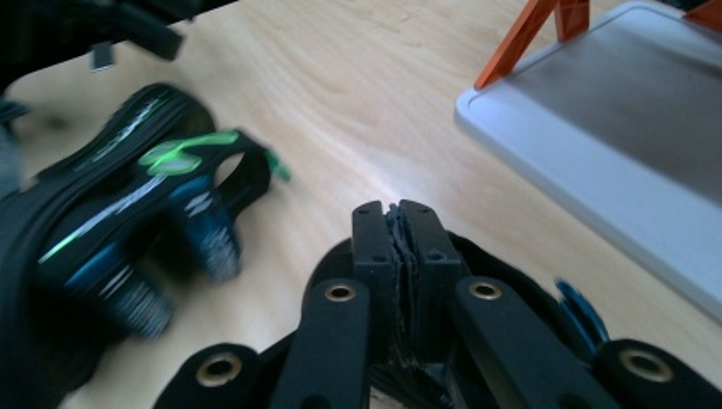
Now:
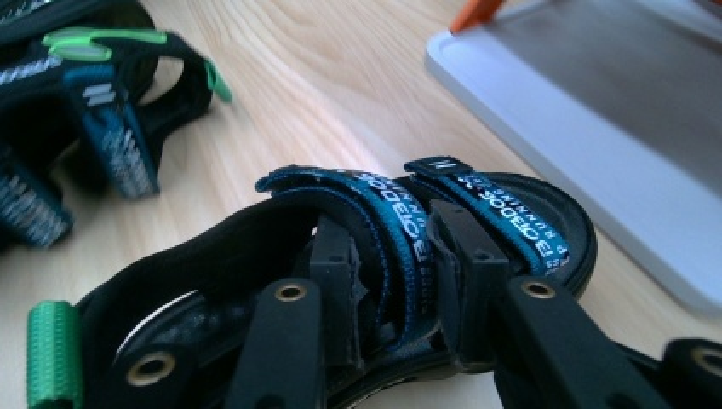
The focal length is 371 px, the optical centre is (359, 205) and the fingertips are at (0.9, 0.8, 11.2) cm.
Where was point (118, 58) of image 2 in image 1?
[205, 165]
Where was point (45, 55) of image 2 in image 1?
[147, 175]
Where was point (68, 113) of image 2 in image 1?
[172, 225]
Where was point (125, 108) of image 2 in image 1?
[219, 209]
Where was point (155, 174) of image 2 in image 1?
[237, 259]
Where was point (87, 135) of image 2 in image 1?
[188, 241]
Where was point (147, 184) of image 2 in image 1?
[233, 270]
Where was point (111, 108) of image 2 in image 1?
[208, 213]
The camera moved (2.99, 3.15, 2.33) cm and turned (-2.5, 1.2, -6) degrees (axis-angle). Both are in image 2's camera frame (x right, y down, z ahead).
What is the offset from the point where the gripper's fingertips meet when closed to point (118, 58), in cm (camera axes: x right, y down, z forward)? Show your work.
Match in image 1: (205, 165)
Lens distortion: small
Corrected for the turn = (205, 165) rotated by (2.5, -1.2, 6) degrees = (201, 132)
Disparity in x = 201 - 118 = 83 px
Pixels from centre = 201 - 359 = -158 px
Depth = (focal length * move right - pixels from centre * move ahead) / disparity = (371 * 2.99 - (-158) * 2.33) / 83 = (1109.29 - (-368.14)) / 83 = 1477.43 / 83 = 17.8 cm
Right of the camera = (x - centre x) * depth / focal length = (118 - 359) * 17.8 / 371 = -11.6 cm
Down from the camera = (y - centre y) * depth / focal length = (58 - 205) * 17.8 / 371 = -7.1 cm
From the fingertips = (right, down, depth) - fingertips = (-11.6, -7.1, 17.8) - (0.9, 0.8, 11.2) = (-12.5, -7.9, 6.6) cm
Would the fingertips close on that exact spot? no
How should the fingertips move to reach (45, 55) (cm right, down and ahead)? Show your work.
Match in image 1: (147, 175)
Lens distortion: small
Corrected for the turn = (147, 175) rotated by (2.5, -1.2, 6) degrees = (141, 135)
Disparity in x = 141 - 45 = 96 px
Pixels from centre = 141 - 359 = -218 px
Depth = (focal length * move right - pixels from centre * move ahead) / disparity = (371 * 2.99 - (-218) * 2.33) / 96 = (1109.29 - (-507.94)) / 96 = 1617.23 / 96 = 16.8 cm
Right of the camera: about -14.4 cm
Down from the camera: about -6.9 cm
From the fingertips = (right, down, depth) - fingertips = (-14.4, -6.9, 16.8) - (0.9, 0.8, 11.2) = (-15.3, -7.7, 5.6) cm
Would the fingertips close on that exact spot? no
